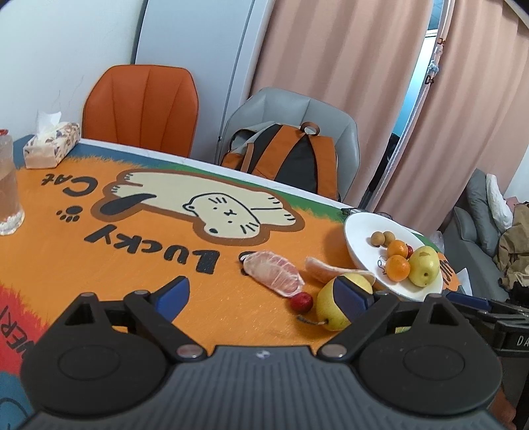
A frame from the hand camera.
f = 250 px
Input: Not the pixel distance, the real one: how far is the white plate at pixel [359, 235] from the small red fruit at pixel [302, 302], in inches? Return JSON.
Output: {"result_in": 7.8}
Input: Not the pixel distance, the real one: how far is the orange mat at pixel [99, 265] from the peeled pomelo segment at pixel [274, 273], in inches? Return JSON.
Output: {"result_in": 8.3}
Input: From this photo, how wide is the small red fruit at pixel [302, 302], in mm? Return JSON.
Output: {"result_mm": 27}
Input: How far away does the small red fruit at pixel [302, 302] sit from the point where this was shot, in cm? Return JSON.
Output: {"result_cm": 26.3}
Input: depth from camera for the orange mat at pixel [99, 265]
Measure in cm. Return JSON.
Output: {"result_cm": 24.0}
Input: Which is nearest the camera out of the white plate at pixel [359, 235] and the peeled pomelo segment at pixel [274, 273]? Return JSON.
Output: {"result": "peeled pomelo segment"}
